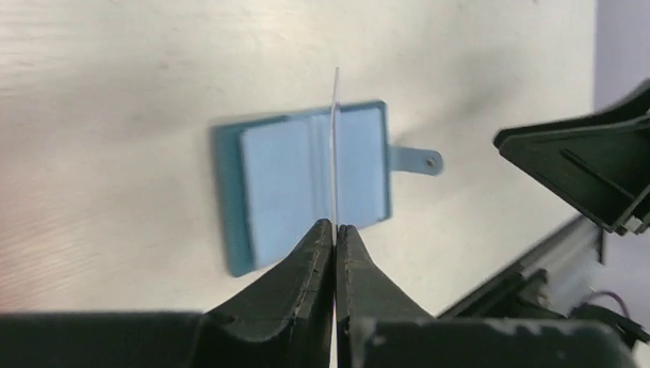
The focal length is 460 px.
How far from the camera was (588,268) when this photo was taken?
75.4cm

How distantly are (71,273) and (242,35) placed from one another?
17.4cm

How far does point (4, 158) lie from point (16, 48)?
54 mm

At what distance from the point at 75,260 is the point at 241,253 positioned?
0.100m

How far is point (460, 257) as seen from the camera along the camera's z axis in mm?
504

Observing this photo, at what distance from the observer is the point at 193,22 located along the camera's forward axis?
0.923 ft

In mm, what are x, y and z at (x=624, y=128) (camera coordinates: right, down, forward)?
(175, -32, 257)

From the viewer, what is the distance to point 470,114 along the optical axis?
47.4 cm

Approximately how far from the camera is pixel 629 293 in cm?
74.6

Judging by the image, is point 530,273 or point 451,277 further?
point 530,273

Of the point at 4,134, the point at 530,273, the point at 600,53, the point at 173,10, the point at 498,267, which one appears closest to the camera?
the point at 4,134

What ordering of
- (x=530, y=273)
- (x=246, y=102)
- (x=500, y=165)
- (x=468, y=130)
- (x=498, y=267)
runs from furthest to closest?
(x=530, y=273) → (x=498, y=267) → (x=500, y=165) → (x=468, y=130) → (x=246, y=102)

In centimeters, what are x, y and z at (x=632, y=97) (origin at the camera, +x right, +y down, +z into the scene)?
(21.3, -6.0, 30.4)

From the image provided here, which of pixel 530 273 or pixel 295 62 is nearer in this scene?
pixel 295 62

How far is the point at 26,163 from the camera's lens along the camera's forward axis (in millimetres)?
241

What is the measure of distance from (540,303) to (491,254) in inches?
5.82

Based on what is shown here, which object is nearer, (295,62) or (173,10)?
(173,10)

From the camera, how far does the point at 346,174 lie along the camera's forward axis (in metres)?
0.369

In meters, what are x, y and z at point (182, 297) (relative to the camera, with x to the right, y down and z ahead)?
(-0.092, 0.073, 0.306)

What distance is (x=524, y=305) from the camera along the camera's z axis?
22.63 inches

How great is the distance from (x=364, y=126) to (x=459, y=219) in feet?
0.599

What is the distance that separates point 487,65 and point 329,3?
218 millimetres

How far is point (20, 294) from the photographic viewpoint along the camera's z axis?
0.816ft
